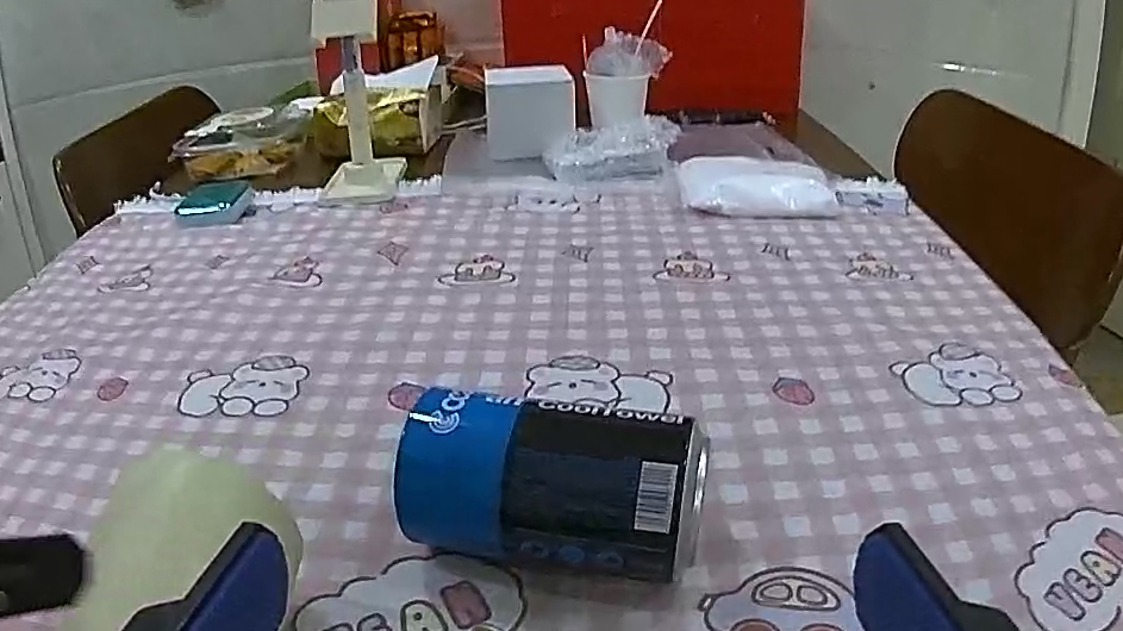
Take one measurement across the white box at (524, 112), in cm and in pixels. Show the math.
Actual span: about 9.6 cm
Edges: (487, 115), (575, 110)
Apparent span = sqrt((575 - 487)^2 + (115 - 110)^2) = 88 px
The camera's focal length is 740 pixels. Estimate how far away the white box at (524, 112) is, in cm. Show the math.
Depth = focal length * actual span / apparent span = 740 * 9.6 / 88 = 80.7 cm
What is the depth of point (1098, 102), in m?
1.716
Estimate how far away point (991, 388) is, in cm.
38.8
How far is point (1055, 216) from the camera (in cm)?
60.1
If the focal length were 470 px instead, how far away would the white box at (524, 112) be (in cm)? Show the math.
Depth = focal length * actual span / apparent span = 470 * 9.6 / 88 = 51.3 cm
